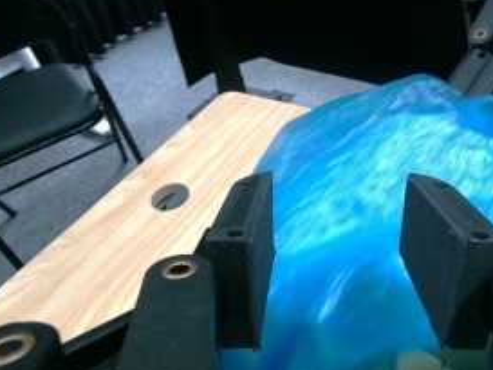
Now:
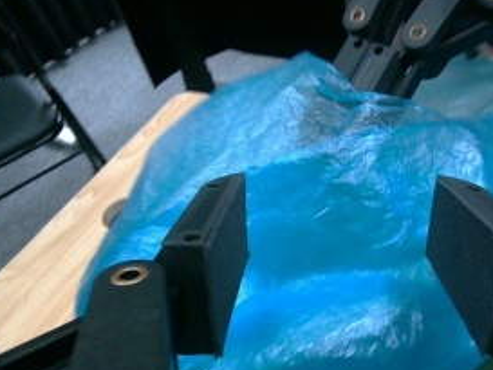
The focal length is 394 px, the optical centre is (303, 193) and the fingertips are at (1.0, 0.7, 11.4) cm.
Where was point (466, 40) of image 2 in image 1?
out of view
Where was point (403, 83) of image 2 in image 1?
out of view
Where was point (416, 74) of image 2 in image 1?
out of view
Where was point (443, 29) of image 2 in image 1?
out of view
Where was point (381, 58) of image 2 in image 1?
out of view
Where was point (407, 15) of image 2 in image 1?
out of view
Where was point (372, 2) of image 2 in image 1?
out of view
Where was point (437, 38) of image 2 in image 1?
out of view
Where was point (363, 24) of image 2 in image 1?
[485, 40]
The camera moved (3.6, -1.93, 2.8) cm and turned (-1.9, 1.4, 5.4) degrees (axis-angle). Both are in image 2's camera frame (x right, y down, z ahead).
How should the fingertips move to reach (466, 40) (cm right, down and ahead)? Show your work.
In image 1: out of view, so can't triangulate
Estimated depth ≈ 12.3 cm
Right of the camera = (x − centre x) × depth ÷ focal length = (466 − 303) × 12.3 ÷ 394 = 5.1 cm
Down from the camera = (y − centre y) × depth ÷ focal length = (40 − 193) × 12.3 ÷ 394 = -4.8 cm
From the fingertips = (right, down, depth) − fingertips = (5.1, -4.8, 12.3) − (1.0, 0.7, 11.4) = (4.1, -5.5, 0.9) cm
Would closing now pinch that exact spot? no
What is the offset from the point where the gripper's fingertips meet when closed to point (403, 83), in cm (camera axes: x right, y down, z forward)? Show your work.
In image 1: out of view, so can't triangulate
Estimated depth ≈ 12.9 cm
Right of the camera = (x − centre x) × depth ÷ focal length = (403 − 303) × 12.9 ÷ 394 = 3.3 cm
Down from the camera = (y − centre y) × depth ÷ focal length = (83 − 193) × 12.9 ÷ 394 = -3.6 cm
From the fingertips = (right, down, depth) − fingertips = (3.3, -3.6, 12.9) − (1.0, 0.7, 11.4) = (2.3, -4.3, 1.5) cm
Would closing now pinch that exact spot? no
